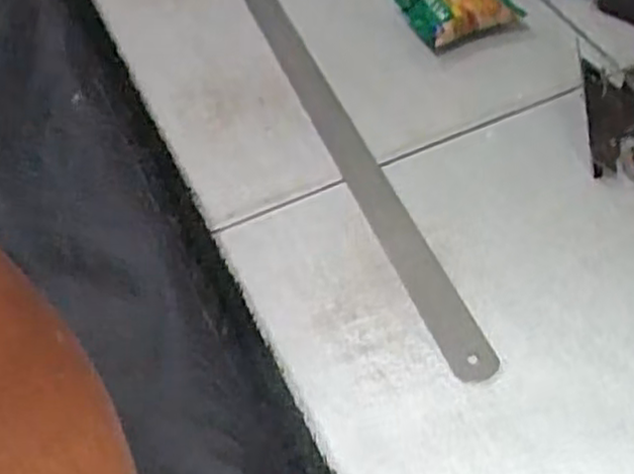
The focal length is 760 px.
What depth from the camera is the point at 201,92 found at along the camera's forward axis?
63.0 cm

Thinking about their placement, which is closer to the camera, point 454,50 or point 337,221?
point 337,221

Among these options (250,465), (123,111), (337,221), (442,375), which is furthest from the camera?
(123,111)

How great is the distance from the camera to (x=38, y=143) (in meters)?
0.636

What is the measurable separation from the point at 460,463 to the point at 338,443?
2.85 inches

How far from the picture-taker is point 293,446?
0.426 m

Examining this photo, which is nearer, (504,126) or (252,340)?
(252,340)

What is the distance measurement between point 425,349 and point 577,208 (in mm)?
158

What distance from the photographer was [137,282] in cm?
51.6

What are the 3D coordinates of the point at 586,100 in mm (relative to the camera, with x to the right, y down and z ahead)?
(208, -106, 582)

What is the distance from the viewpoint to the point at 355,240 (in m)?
0.532

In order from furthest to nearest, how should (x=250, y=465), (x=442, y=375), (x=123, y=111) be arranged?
(x=123, y=111) > (x=442, y=375) > (x=250, y=465)

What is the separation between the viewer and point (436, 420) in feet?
1.511

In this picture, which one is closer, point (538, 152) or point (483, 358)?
point (483, 358)

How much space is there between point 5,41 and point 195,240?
0.240 m

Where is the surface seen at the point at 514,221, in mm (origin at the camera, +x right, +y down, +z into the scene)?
(140, -11, 536)

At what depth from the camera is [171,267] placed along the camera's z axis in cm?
51.0

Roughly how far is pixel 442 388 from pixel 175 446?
16.6 cm

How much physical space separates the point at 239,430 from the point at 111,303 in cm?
13.6

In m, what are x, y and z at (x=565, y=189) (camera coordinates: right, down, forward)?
(0.180, -0.035, 0.547)

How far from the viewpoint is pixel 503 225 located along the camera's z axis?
53.5 cm

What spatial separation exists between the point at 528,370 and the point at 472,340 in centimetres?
3.8

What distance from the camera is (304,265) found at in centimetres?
51.9
